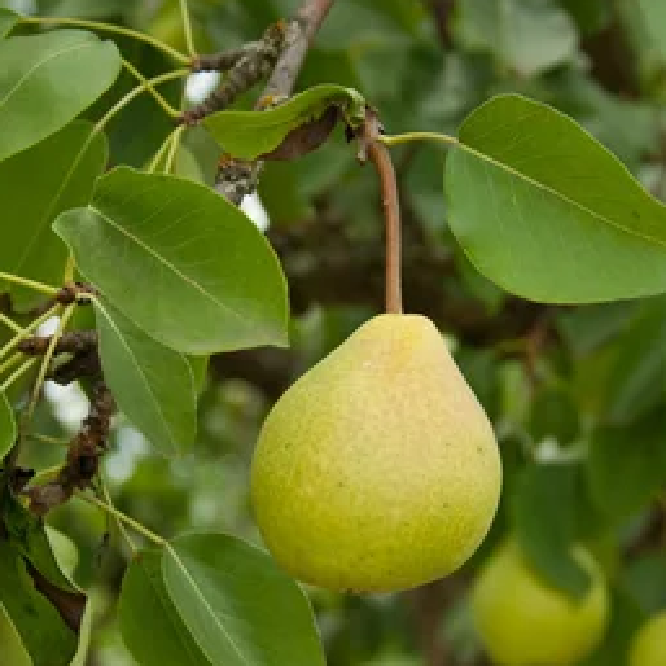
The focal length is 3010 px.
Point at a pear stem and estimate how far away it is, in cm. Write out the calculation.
Pixel: (387, 203)
Opposite edges: (371, 107), (400, 312)
Size in the image = sqrt((400 - 371)**2 + (312 - 107)**2) = 207 px
True size ~ 6.0 cm
Depth = focal length * true size / size in the image = 3010 * 6.0 / 207 = 87.2 cm
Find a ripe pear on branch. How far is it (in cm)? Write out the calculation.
Pixel: (377, 452)
Opposite edges: (361, 586), (371, 115)
Size in the image = sqrt((371 - 361)**2 + (586 - 115)**2) = 471 px
True size ~ 13.6 cm
Depth = focal length * true size / size in the image = 3010 * 13.6 / 471 = 86.9 cm
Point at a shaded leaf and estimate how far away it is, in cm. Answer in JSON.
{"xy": [563, 211], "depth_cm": 90.8}
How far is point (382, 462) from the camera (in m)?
0.862
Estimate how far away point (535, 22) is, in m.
1.336
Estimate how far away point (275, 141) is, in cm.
88.0
